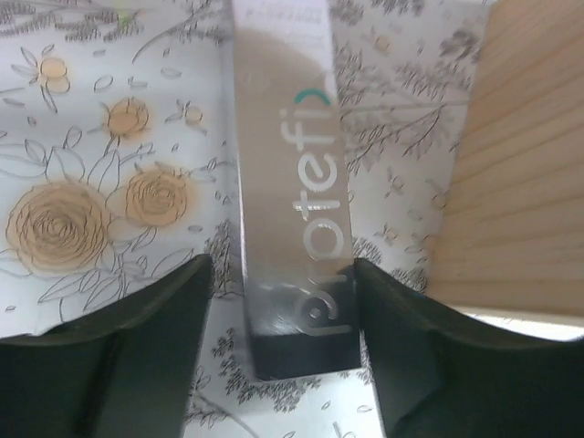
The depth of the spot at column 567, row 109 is 0.141 m.
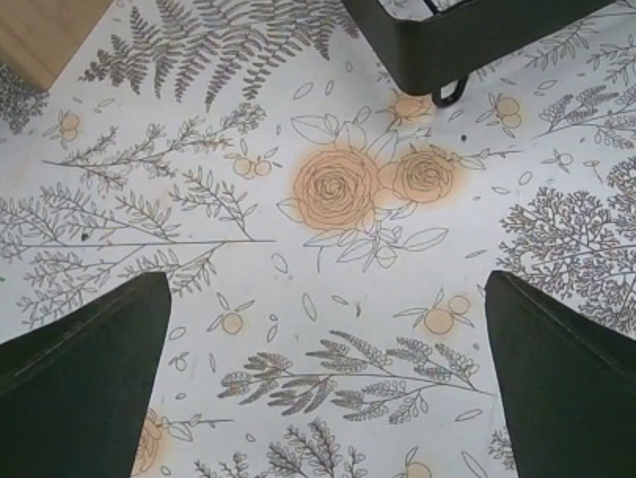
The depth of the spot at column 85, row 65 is 0.343 m.
